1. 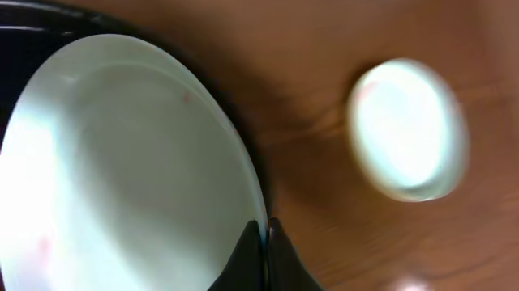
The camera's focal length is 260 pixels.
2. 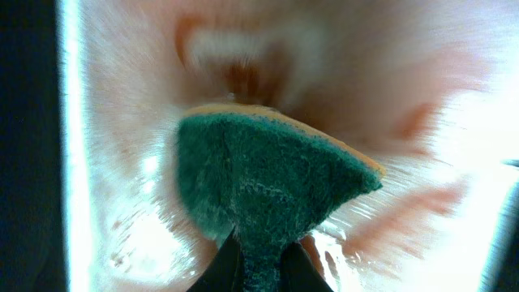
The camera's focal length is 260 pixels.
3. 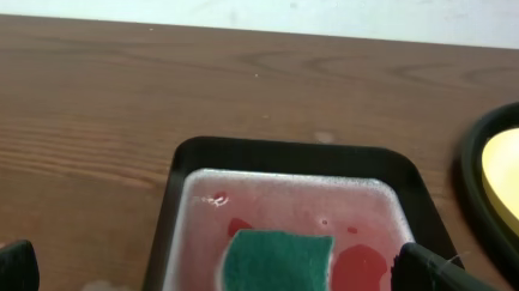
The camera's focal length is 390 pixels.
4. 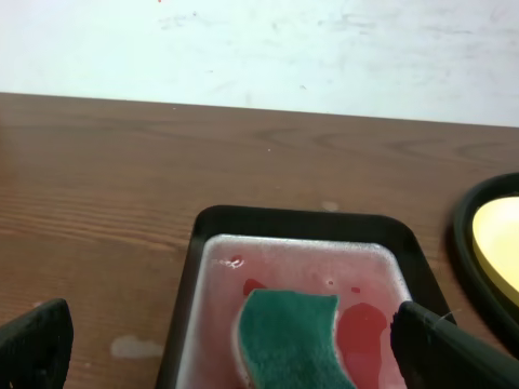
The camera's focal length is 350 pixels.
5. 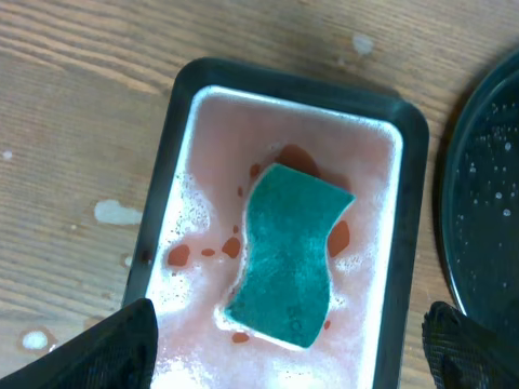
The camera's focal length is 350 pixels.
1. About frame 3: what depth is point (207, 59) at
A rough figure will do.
20 inches
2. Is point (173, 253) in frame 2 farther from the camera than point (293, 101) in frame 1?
No
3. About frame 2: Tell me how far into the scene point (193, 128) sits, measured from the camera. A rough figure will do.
4 inches
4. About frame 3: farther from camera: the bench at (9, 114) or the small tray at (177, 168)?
The bench
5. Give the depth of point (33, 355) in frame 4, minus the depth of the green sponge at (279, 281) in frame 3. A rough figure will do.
-6 inches
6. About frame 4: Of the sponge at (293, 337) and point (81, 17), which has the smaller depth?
The sponge at (293, 337)
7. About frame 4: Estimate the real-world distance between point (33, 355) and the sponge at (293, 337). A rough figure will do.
7 inches
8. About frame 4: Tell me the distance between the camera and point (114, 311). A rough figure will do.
11 inches
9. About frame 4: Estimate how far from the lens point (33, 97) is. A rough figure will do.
24 inches
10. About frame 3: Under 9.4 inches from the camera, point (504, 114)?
No
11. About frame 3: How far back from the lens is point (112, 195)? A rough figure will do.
12 inches
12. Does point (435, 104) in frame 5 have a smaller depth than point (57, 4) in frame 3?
Yes
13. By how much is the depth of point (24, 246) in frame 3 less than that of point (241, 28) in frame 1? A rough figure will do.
8 inches
